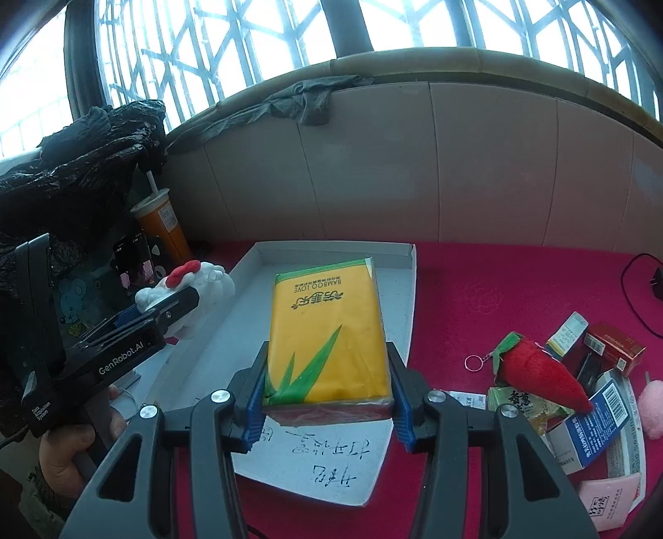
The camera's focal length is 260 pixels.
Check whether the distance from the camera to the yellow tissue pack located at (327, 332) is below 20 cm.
Yep.
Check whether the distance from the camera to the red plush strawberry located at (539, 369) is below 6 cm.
Nope.
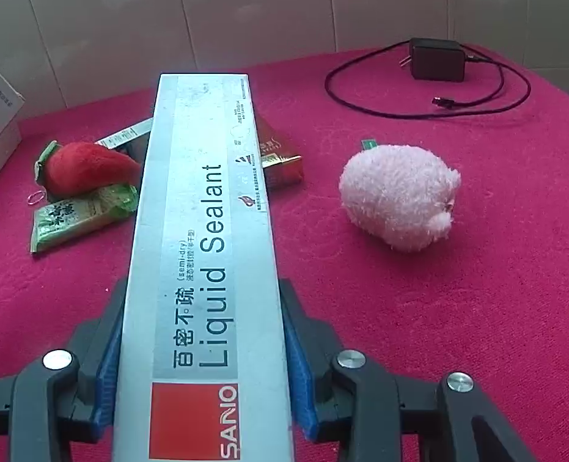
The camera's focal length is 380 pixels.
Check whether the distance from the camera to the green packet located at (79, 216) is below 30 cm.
Yep.
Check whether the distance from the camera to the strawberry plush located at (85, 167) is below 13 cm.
Nope.
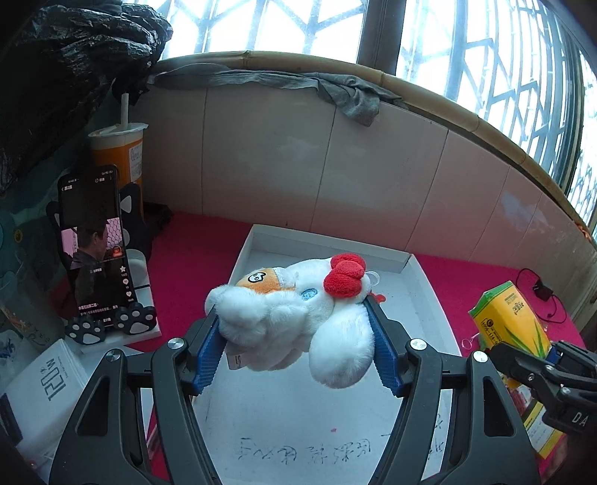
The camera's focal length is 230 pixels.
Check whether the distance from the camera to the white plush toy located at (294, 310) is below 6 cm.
Nope.
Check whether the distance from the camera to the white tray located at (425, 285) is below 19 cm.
Nope.
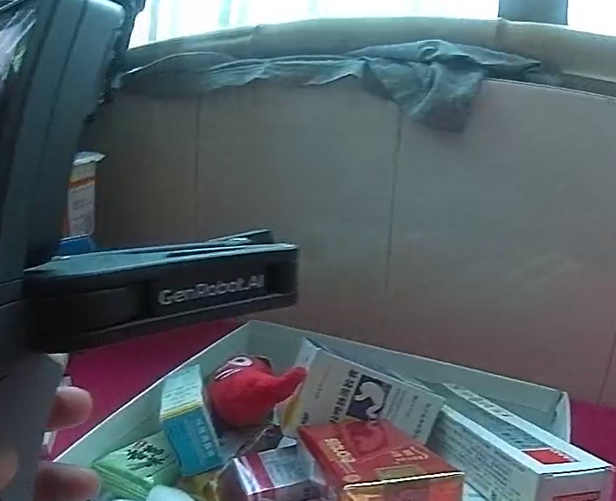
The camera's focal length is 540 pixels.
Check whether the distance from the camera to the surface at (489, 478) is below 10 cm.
Nope.
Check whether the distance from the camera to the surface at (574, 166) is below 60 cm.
Yep.
